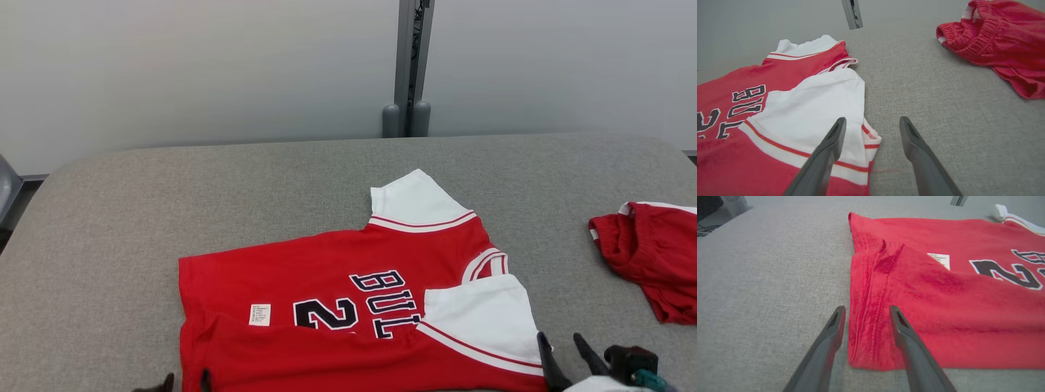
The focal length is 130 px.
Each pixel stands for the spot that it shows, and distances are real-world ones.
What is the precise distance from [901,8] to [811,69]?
58.3 cm

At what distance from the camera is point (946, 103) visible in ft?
0.469

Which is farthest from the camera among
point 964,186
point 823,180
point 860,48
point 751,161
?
point 860,48

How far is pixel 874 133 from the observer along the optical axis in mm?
130

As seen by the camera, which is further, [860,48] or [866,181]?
[860,48]

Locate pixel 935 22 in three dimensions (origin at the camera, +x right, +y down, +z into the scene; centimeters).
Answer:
(14.1, -18.6, 28.5)

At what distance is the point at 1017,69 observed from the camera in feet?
0.492

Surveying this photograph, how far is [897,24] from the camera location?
0.304 m

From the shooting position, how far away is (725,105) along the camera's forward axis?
20.4 centimetres

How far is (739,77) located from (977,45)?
387 mm

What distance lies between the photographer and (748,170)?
0.405 ft

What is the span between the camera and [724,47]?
2.235 feet

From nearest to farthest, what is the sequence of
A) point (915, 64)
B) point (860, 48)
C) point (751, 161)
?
1. point (751, 161)
2. point (915, 64)
3. point (860, 48)

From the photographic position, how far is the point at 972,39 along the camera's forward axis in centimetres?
15.5

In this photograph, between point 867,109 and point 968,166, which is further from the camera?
point 867,109

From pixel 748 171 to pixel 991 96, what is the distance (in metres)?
0.259

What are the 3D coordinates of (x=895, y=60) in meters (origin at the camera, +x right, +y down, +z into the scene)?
(0.038, -0.073, 0.205)

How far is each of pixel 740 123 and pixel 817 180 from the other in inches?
7.40

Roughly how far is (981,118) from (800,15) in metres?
0.765

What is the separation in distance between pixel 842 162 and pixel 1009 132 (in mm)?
152

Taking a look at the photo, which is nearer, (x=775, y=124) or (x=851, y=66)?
(x=775, y=124)

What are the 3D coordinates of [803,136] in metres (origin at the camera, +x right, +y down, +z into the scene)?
(-0.066, 0.028, 0.131)

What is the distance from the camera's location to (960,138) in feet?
0.392
